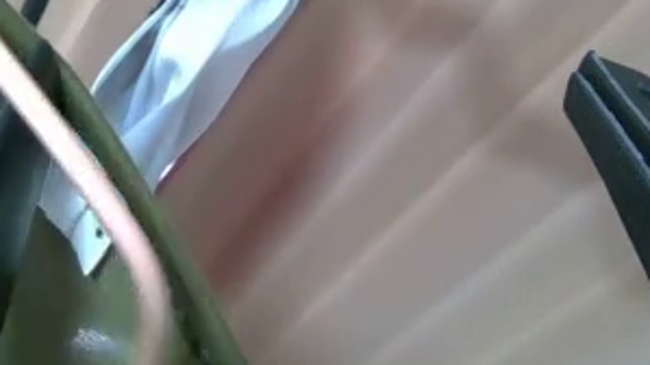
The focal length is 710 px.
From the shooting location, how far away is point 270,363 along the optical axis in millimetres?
1095

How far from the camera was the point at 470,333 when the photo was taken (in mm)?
902

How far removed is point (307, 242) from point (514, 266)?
258 mm

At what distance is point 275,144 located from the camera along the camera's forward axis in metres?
0.87

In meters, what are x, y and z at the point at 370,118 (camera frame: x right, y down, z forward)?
(0.050, -0.072, 0.791)

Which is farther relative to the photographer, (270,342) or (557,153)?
(270,342)

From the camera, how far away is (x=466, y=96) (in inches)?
28.82

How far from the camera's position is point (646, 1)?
61.0 centimetres

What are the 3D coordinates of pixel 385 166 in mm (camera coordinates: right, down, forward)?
(68, -20, 818)

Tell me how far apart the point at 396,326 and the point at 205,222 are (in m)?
0.29

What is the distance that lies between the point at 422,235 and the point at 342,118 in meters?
0.17

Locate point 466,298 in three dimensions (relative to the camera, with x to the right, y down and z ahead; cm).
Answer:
(16.6, 13.6, 87.6)

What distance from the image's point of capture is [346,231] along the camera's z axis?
897 millimetres

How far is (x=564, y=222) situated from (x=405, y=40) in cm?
25.2

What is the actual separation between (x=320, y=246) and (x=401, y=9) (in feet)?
1.14

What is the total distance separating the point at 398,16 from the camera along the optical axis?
712mm

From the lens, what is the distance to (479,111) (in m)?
0.74

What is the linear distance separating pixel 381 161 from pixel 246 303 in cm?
35.0

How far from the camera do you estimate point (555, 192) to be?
0.75 meters

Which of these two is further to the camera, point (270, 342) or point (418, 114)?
point (270, 342)
